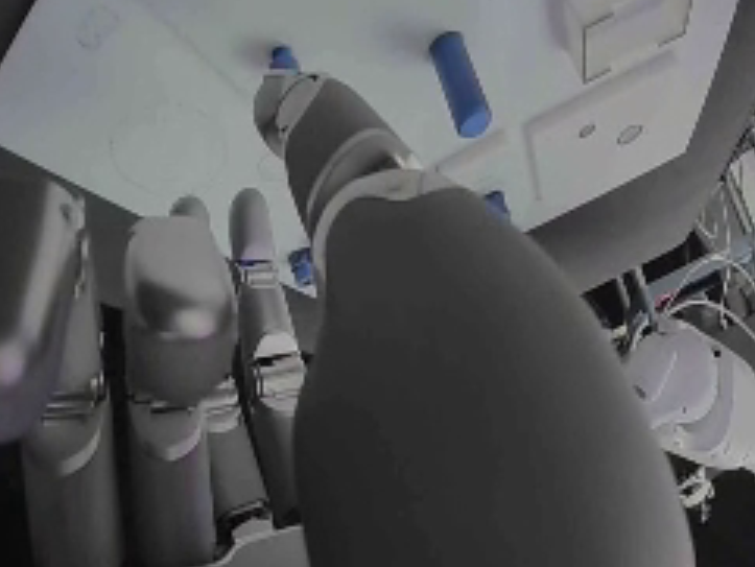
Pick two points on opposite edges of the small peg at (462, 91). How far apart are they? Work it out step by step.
Real size ~ 4.0 cm
Endpoints: (441, 33), (479, 136)
Size in pixels = sqrt((479 - 441)**2 + (136 - 33)**2) = 110 px
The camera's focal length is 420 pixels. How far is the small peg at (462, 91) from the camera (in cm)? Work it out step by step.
Depth = focal length * real size / size in pixels = 420 * 4.0 / 110 = 15.3 cm
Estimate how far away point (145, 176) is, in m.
0.210
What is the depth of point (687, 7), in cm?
15.7
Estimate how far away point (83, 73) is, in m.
0.148
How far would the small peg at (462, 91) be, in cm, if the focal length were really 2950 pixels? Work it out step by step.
Depth = focal length * real size / size in pixels = 2950 * 4.0 / 110 = 107.3 cm
